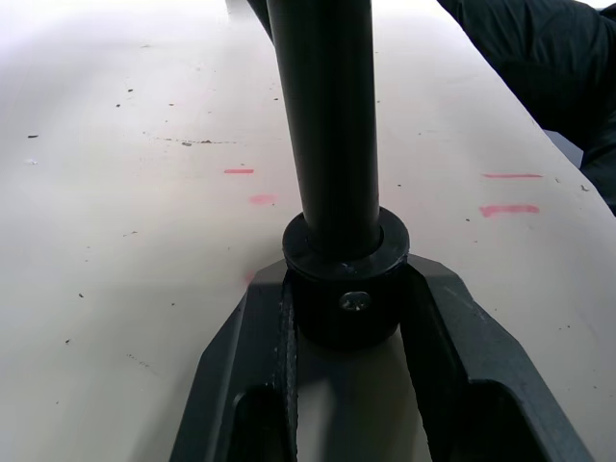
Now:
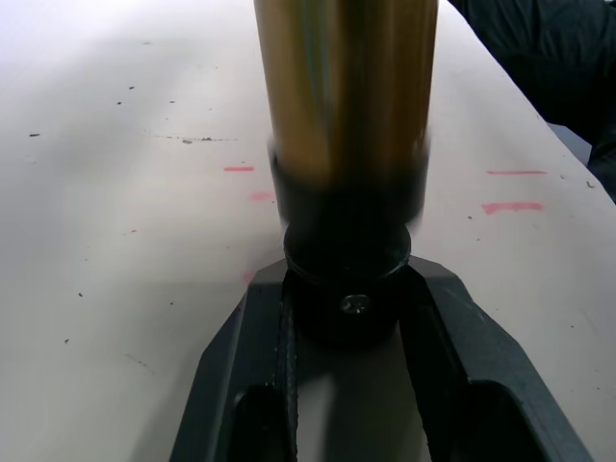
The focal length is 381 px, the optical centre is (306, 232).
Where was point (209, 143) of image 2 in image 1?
[208, 146]
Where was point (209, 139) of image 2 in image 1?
[208, 141]
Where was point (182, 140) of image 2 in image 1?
[181, 142]
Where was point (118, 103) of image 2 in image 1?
[117, 105]
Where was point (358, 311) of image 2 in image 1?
[358, 308]
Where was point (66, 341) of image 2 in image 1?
[67, 341]
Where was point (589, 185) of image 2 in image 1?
[584, 188]
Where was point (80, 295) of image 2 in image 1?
[80, 295]
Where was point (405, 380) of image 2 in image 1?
[407, 380]
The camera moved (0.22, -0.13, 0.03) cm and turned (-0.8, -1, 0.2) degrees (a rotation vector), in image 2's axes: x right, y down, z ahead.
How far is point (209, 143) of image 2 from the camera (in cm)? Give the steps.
Match in image 1: (208, 146)
Lens distortion: small
Corrected for the turn = (208, 146) rotated by (0.8, 1, -0.2) degrees = (214, 141)
Shift in x = 214 - 209 = 5 px, too small to triangulate
Depth: about 15.3 cm
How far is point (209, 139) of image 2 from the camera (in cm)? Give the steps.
Match in image 1: (208, 141)
Lens distortion: small
Corrected for the turn = (208, 141) rotated by (0.8, 1, -0.2) degrees = (214, 136)
Shift in x = 214 - 209 = 5 px, too small to triangulate
Depth: about 15.6 cm
